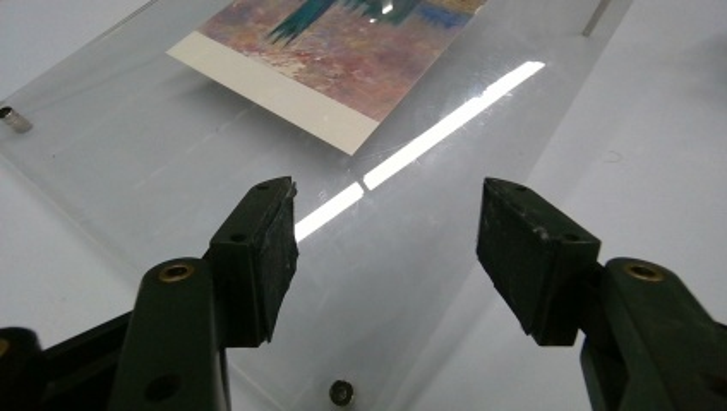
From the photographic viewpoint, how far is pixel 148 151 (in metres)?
0.194

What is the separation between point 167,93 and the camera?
0.731ft

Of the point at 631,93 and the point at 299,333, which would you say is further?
the point at 631,93

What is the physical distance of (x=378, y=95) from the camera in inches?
7.16

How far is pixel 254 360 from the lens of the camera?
0.440 ft

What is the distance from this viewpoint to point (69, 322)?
14.0 centimetres

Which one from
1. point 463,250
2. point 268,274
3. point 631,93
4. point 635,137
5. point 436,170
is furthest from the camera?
point 631,93

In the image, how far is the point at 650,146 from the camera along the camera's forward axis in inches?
8.39

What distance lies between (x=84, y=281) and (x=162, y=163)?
6.7 centimetres

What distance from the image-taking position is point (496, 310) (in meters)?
0.149

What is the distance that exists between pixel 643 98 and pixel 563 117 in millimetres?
66

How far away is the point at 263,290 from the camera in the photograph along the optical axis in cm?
7.5

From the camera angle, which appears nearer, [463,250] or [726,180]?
[463,250]

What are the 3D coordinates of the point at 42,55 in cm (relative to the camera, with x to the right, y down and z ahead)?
(-20.9, -9.8, 24.0)

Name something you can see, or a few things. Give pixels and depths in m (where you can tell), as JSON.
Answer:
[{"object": "clear sheet", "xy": [172, 146]}, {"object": "screw", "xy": [342, 391], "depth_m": 0.129}]

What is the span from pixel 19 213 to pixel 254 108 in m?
0.121

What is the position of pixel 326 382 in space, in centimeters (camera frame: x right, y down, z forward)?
(-1.3, 6.2, 13.1)

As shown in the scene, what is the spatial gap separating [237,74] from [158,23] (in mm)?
127
